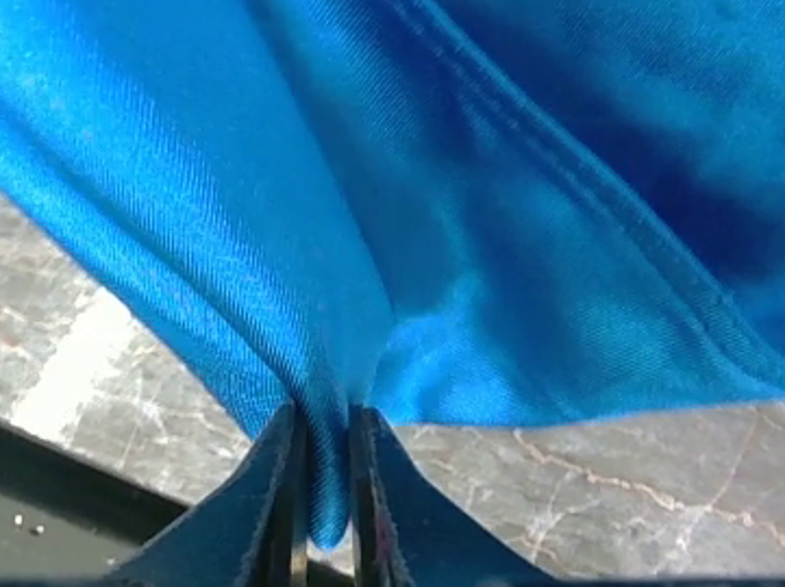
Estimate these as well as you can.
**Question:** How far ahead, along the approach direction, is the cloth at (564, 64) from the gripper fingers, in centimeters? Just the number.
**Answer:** 3.4

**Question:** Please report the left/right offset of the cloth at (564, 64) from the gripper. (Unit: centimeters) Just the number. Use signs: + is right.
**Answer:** 3.7

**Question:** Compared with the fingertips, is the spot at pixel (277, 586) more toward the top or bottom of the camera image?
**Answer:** bottom

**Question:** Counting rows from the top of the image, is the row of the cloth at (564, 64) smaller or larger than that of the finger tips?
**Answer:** smaller

